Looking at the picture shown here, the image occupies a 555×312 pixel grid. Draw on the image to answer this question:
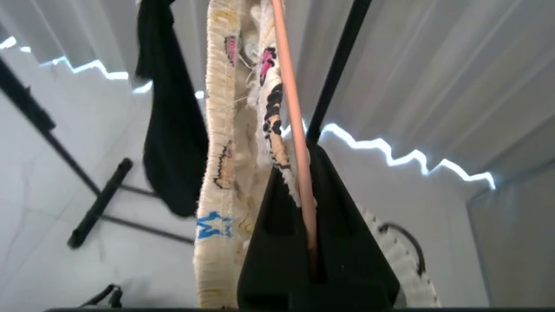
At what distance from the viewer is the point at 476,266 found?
47.74 inches

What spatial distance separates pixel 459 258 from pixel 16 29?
2393 millimetres

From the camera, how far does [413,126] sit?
1.287 metres

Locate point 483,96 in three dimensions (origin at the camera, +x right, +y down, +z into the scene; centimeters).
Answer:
(78.3, -22.3, 104.3)

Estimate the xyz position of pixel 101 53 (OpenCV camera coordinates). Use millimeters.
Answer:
(-896, -525, 1416)

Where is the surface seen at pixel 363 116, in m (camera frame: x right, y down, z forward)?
(0.419, -0.187, 1.337)

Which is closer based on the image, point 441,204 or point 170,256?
point 170,256

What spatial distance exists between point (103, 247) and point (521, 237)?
64.30 inches

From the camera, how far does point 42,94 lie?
1370 millimetres

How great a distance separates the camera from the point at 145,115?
4.609 ft

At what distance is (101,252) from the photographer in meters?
1.045

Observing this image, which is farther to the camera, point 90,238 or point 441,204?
point 441,204

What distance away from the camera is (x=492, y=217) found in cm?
123.8

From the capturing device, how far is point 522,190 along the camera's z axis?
45.06 inches

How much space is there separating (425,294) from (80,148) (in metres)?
1.434

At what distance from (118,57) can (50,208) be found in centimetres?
77.6

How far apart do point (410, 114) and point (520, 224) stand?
24.23 inches

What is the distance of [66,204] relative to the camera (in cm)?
111.5

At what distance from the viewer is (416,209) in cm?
132.8

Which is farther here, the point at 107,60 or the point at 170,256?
the point at 107,60

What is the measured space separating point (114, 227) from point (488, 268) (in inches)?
61.49
